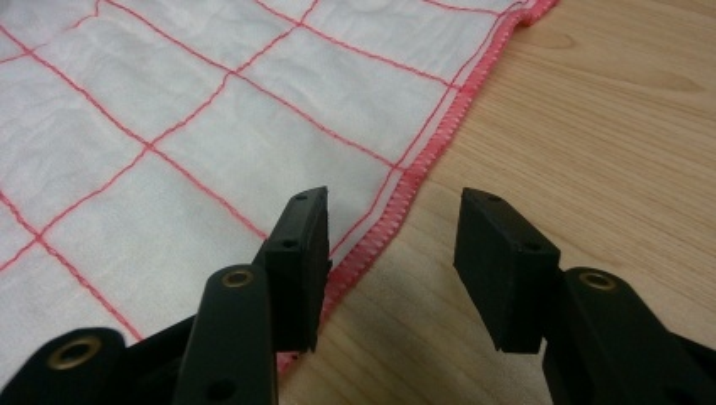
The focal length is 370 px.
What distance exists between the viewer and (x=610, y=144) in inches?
5.36

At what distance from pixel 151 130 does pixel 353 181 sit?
0.083 meters

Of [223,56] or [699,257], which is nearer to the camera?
[699,257]

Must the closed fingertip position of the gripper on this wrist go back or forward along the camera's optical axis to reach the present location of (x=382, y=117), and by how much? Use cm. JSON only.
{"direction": "forward", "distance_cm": 3.3}

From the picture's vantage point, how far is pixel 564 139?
13.8cm

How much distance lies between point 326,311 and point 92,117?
0.127 meters

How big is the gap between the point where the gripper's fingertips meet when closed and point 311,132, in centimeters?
5.2

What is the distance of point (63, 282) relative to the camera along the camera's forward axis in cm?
11.5

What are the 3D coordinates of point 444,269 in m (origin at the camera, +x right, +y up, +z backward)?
(0.027, -0.021, -0.114)

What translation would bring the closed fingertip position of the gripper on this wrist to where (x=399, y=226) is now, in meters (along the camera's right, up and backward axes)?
(0.005, -0.002, -0.009)

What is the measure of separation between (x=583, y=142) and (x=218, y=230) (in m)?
0.136

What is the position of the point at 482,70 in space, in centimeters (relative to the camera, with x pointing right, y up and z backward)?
(5.3, 5.6, -15.6)

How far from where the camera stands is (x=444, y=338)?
0.104 meters

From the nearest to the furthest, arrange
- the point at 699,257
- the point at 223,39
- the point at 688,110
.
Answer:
the point at 699,257 < the point at 688,110 < the point at 223,39

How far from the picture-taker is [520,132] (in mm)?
140

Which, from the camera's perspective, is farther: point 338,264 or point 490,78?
point 490,78

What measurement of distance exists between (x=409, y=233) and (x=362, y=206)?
0.061 feet

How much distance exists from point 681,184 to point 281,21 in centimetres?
17.8

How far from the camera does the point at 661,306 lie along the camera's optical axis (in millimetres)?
107

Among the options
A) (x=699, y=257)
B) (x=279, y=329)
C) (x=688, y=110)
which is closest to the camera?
(x=279, y=329)

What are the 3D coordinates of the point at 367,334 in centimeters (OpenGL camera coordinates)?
(0.3, -3.8, -10.5)

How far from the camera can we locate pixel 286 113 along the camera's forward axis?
147 mm

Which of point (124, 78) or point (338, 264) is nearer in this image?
point (338, 264)

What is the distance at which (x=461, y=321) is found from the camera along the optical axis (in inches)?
4.19

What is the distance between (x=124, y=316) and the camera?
10.9 centimetres

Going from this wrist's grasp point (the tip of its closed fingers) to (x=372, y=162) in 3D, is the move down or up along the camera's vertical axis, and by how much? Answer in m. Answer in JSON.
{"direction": "up", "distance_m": 0.021}

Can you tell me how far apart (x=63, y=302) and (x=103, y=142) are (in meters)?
0.063
